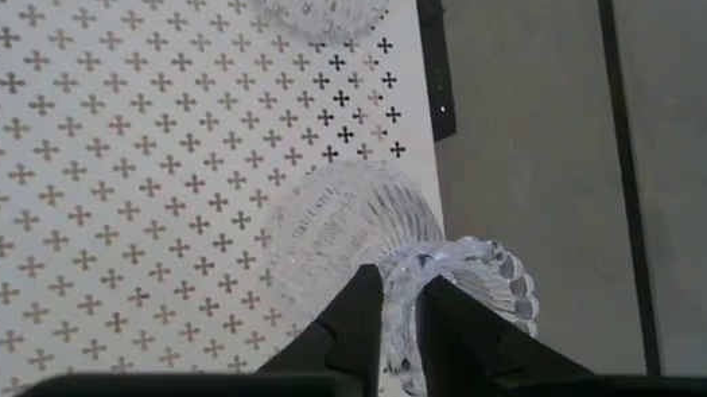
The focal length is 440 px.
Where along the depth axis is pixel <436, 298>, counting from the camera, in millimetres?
82
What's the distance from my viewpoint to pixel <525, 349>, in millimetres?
63
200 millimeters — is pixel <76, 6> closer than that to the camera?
yes
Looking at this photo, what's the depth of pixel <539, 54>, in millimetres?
1413
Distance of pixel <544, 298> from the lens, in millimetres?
1392
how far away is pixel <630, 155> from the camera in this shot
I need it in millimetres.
1530
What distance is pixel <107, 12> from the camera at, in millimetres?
160
